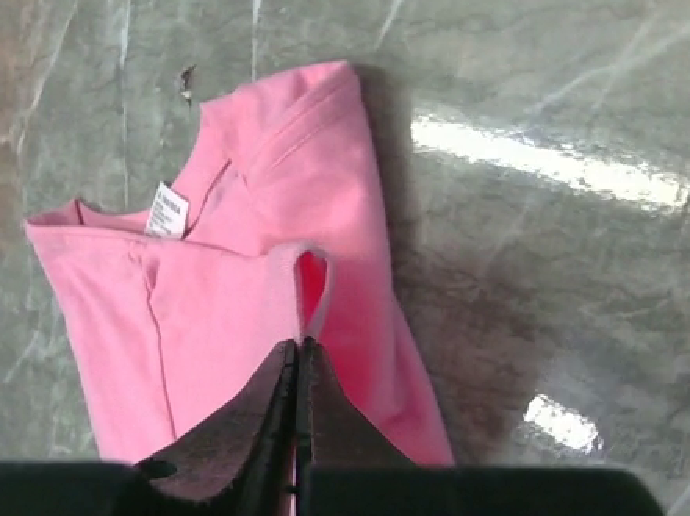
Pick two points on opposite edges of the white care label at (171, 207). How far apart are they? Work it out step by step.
Physical span ≈ 2.2 cm
Opposite edges: (162, 237), (176, 192)
Span in pixels = √((176 − 162)² + (237 − 192)²) = 47 px
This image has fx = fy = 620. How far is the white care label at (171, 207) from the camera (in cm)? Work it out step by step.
Depth = focal length × physical span ÷ span in pixels = 620 × 2.2 ÷ 47 = 29.0 cm
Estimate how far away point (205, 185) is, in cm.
26.2
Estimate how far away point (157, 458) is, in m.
0.081
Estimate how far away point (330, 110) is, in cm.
19.7
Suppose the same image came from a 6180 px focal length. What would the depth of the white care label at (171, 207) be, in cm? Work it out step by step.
Depth = focal length × physical span ÷ span in pixels = 6180 × 2.2 ÷ 47 = 289.3 cm
